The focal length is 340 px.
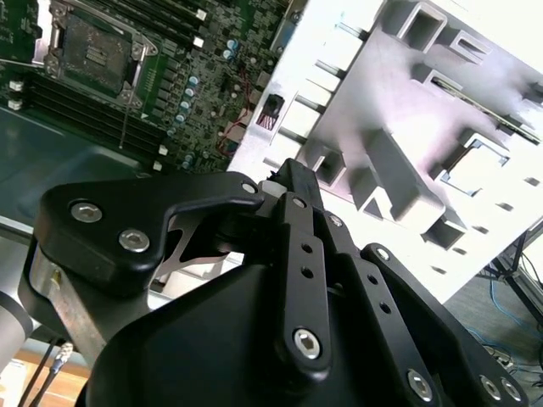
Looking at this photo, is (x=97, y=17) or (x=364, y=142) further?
(x=364, y=142)

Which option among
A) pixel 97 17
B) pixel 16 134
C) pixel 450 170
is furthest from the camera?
pixel 450 170

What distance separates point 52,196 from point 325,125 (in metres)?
0.31

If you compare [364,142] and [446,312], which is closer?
[446,312]

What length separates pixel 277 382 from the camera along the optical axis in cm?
6.0

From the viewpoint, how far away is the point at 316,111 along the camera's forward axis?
356mm

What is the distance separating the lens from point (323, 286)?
3.18 inches

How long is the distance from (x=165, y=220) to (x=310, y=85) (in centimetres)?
29.2

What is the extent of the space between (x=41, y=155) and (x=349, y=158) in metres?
0.31

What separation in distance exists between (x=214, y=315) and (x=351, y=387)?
0.03 metres

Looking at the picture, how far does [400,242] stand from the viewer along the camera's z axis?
17.44 inches

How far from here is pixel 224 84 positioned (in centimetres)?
31.6

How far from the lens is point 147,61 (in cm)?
31.5

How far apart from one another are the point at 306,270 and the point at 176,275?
0.19m

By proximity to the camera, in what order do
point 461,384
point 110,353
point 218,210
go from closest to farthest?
point 110,353, point 461,384, point 218,210

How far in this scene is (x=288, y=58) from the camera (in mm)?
170

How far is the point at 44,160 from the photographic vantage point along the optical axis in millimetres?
306

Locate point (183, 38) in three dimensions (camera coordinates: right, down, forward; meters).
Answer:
(-0.078, -0.148, 0.304)

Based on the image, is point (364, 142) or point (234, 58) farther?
point (364, 142)

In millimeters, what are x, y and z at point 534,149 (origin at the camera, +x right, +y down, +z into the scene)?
(292, -58, 368)

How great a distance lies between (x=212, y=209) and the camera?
0.333ft

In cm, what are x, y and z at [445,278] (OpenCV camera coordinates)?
(25.0, 10.9, 47.6)

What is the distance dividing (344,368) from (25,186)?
0.29 metres
